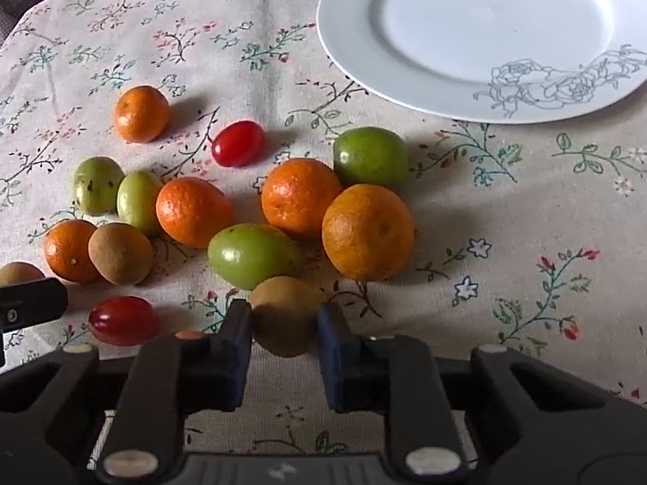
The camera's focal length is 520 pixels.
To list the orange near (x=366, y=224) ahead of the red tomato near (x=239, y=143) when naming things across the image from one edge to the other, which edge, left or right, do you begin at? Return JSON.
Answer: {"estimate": "right"}
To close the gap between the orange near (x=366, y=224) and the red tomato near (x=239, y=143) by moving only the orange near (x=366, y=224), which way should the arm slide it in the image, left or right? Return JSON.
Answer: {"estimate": "left"}
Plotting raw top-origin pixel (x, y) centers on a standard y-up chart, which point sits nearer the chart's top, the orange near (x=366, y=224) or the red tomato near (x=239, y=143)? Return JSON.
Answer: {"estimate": "the orange"}
